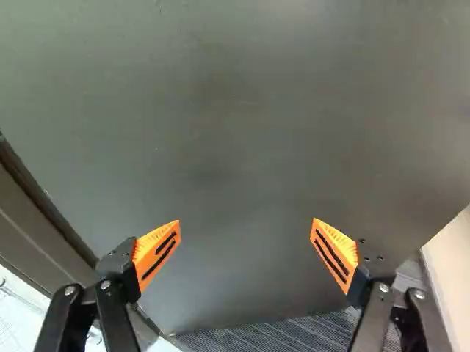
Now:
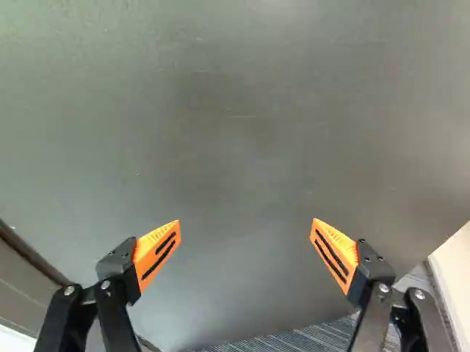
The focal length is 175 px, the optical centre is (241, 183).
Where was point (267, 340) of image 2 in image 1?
[262, 328]
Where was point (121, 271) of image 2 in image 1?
on the gripper
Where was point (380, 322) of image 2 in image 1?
on the gripper
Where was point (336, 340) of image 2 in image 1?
[328, 332]
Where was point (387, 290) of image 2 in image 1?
on the gripper
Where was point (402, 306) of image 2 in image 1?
on the gripper
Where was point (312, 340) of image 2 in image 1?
[304, 329]
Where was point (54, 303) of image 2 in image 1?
on the gripper
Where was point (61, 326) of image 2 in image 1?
on the gripper
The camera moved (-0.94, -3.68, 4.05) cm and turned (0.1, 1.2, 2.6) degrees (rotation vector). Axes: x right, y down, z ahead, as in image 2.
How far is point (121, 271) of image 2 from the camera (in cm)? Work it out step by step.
In image 1: it moves with the camera, so can't triangulate
Depth: about 10.8 cm
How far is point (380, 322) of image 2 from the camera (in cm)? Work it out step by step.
In image 1: it moves with the camera, so can't triangulate
Depth: about 8.4 cm
